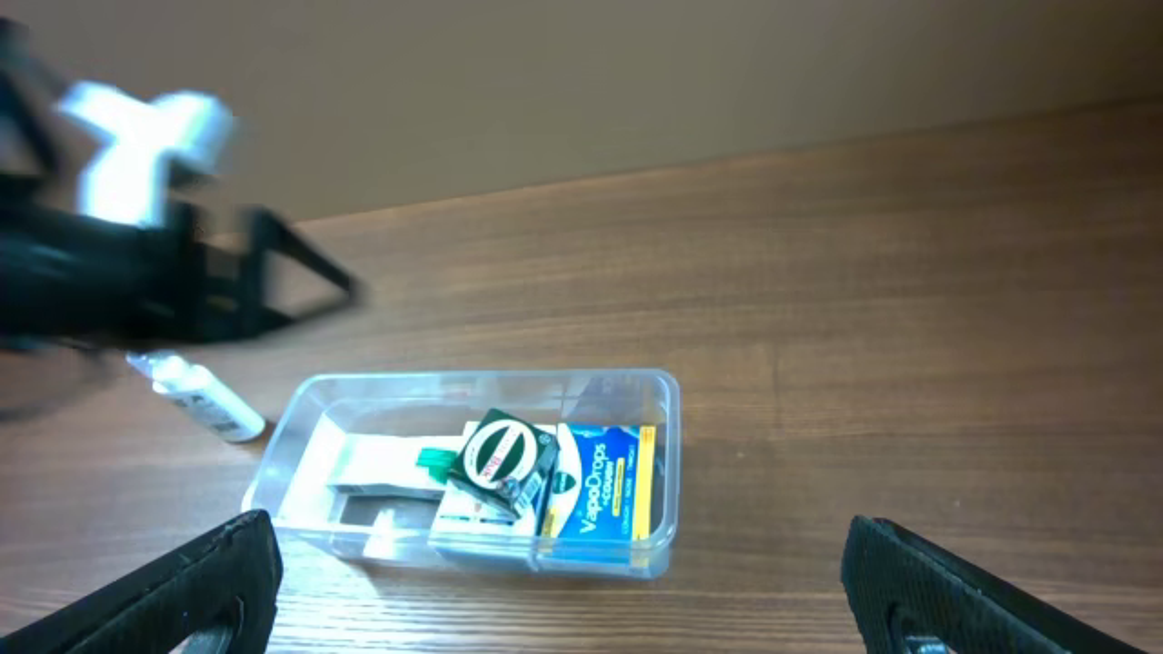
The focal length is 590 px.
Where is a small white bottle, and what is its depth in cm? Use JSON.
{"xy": [188, 384], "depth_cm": 53.0}
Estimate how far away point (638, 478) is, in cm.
44.1
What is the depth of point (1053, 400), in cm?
45.2
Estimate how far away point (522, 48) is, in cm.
62.8
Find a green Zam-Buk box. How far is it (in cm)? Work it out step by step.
Pixel: (506, 460)
Edge pixels: (485, 501), (522, 422)
Size in the image = sqrt((522 - 485)^2 + (501 - 422)^2) = 87 px
Physical size ≈ 6.4 cm
Distance = focal length * physical size / size in the image = 590 * 6.4 / 87 = 43.4 cm
